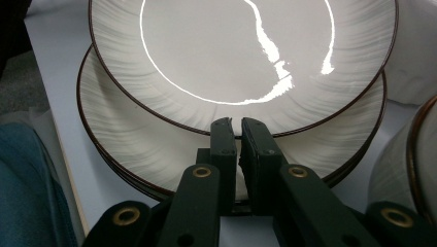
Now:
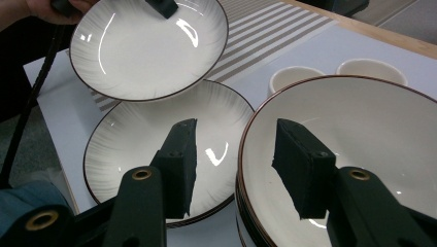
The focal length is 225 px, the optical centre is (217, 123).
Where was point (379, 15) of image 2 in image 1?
out of view
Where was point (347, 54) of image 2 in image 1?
out of view
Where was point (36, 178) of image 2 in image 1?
[14, 116]
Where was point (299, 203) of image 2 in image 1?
on the gripper
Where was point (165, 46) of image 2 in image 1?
out of view
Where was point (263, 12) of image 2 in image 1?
out of view
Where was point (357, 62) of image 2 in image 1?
out of view
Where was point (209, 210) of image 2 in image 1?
hidden
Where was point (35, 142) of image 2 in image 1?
[34, 89]
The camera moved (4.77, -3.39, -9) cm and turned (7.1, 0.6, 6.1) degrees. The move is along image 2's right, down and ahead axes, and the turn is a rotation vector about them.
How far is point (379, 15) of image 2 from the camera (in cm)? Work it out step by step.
Match in image 1: out of view, so can't triangulate
Estimated depth ≈ 176.9 cm
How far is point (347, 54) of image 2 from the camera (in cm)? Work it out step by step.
Match in image 1: out of view, so can't triangulate
Estimated depth ≈ 36.2 cm
